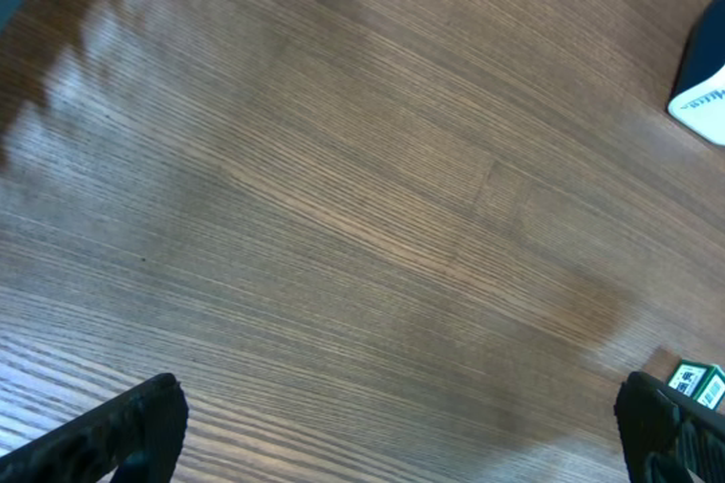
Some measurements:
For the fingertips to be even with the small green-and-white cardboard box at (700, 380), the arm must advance 20 centimetres.
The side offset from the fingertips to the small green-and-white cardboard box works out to 24 centimetres right.
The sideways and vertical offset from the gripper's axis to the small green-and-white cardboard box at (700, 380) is 24 centimetres right and 18 centimetres down.
